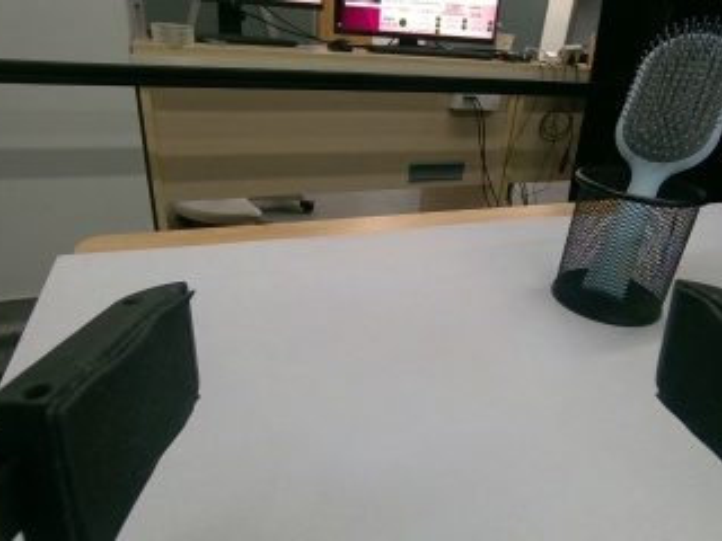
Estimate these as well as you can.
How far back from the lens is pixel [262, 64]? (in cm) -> Approximately 129.5 cm.
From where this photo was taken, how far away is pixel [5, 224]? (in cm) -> Approximately 126.3 cm.
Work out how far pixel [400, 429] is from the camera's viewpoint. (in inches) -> Approximately 9.8 in.
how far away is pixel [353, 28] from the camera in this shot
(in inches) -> Approximately 66.5 in.
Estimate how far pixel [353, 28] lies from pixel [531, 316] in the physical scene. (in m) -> Approximately 1.598 m.
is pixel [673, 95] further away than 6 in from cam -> Yep.
